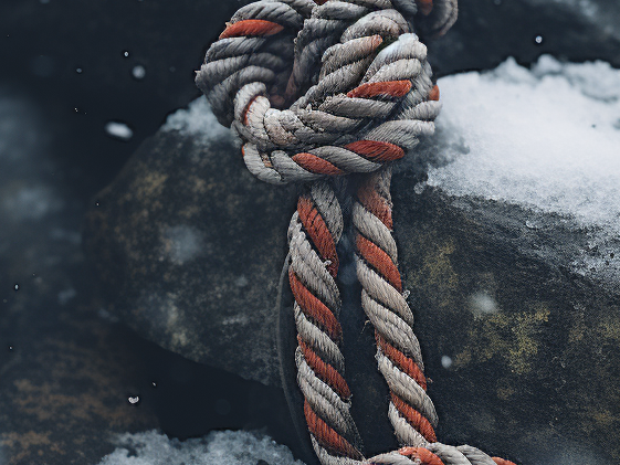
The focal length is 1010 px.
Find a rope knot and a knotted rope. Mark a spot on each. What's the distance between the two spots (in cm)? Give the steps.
Rope knot: at (332, 72), depth ≈ 38.1 cm
Knotted rope: at (345, 149), depth ≈ 37.1 cm
Gap across the image ≈ 3.0 cm
Depth gap = 38.1 − 37.1 = 1.0 cm
Total distance = √(gap across the image² + depth gap²) = √(3.0² + 1.0²) = 3.2 cm
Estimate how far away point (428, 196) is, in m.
0.402
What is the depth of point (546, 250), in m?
0.385
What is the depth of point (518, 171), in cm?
41.0
